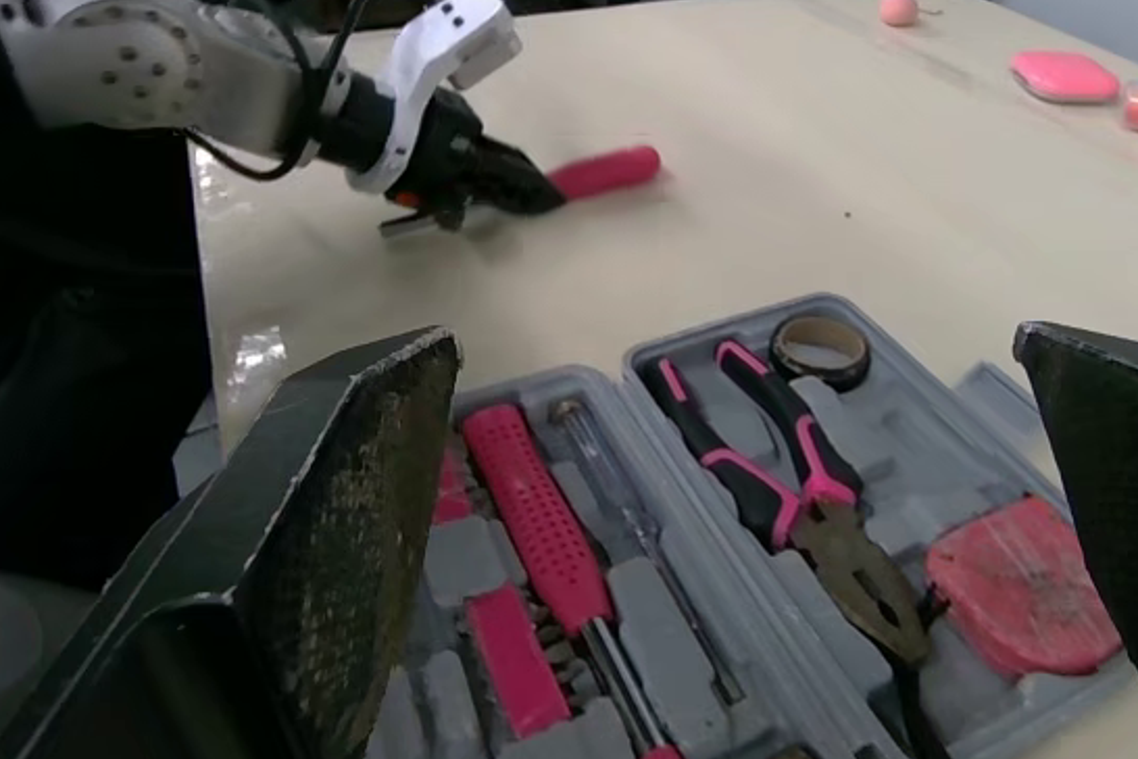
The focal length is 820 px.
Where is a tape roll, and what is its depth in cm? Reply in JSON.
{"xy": [824, 349], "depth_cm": 37.2}
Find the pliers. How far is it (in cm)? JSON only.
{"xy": [815, 520], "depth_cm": 29.2}
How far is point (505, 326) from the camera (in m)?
0.394
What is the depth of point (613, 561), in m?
0.276
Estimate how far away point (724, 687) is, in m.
0.238
